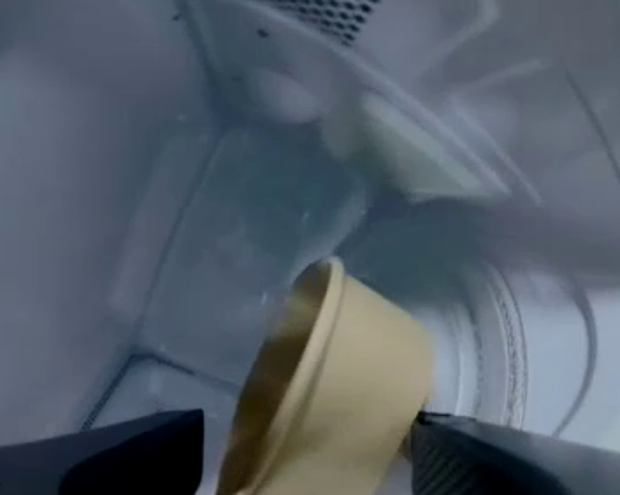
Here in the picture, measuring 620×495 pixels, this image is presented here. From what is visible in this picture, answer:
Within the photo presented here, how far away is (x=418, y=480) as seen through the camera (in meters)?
0.063

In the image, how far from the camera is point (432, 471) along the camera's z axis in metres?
0.056

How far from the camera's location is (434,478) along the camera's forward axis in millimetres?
55

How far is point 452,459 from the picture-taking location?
4.8 cm

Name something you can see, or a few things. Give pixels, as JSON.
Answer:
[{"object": "yellow food container", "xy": [331, 388]}, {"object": "glass turntable", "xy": [527, 336]}]
